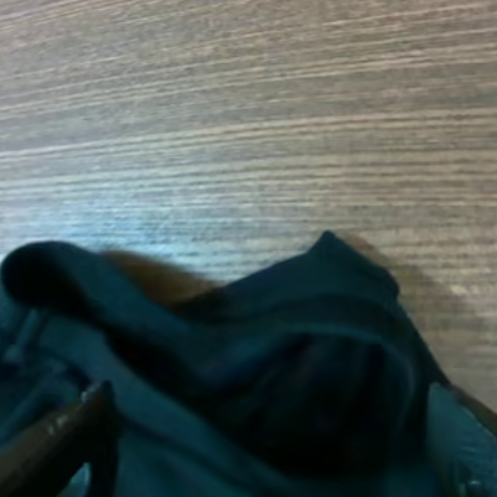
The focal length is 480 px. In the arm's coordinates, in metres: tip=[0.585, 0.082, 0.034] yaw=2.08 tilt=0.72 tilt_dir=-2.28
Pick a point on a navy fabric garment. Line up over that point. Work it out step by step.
Navy fabric garment: pixel (273, 377)
Spot straight below the gripper: (316, 393)
Gap right in the picture: about -0.011 m
Gap up in the picture: about 0.004 m
Picture right, in the arm's axes = (cos(yaw), sin(yaw)) = (cos(2.08), sin(2.08)) = (-0.487, 0.873)
Picture up, in the arm's axes = (-sin(yaw), cos(yaw)) = (-0.873, -0.487)
Move = gap right * picture right + gap up * picture up = -0.011 * (-0.487, 0.873) + 0.004 * (-0.873, -0.487) = (0.002, -0.012) m
New position = tip + move = (0.585, 0.082) + (0.002, -0.012) = (0.587, 0.070) m
Length of the move = sqrt(0.002^2 + (-0.012)^2) = 0.012 m
Lined up before the move (within 0.02 m)? 0.012 < 0.02, so yes
